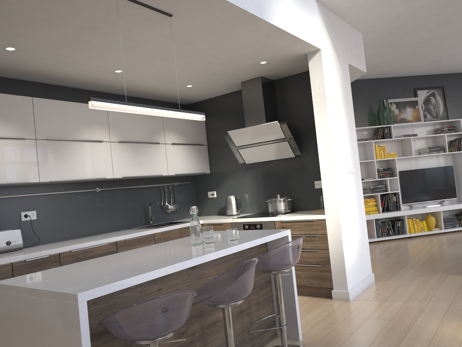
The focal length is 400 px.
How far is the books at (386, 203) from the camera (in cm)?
733.2
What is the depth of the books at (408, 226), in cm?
720.6
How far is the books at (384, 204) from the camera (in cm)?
731.1
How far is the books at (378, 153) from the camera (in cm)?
734.9
